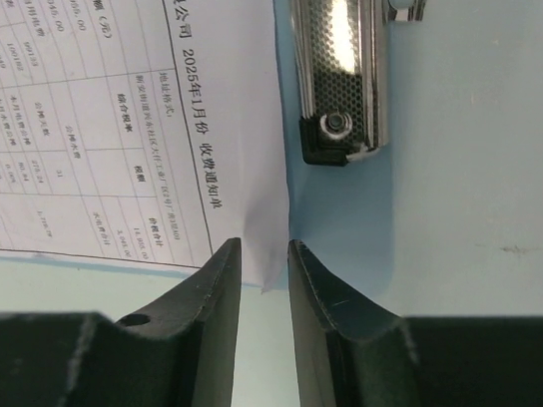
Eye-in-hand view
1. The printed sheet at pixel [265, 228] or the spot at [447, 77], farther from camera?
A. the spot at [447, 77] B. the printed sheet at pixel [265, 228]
B.
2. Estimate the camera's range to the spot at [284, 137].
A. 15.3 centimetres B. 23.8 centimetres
A.
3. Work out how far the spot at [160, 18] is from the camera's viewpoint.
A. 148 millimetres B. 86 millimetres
A.
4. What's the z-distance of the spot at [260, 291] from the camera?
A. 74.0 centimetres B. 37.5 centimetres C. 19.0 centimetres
C.
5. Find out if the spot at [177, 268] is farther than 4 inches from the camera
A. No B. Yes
B.
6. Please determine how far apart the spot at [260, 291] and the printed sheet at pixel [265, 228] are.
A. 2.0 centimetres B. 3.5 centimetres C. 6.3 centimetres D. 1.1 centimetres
B.
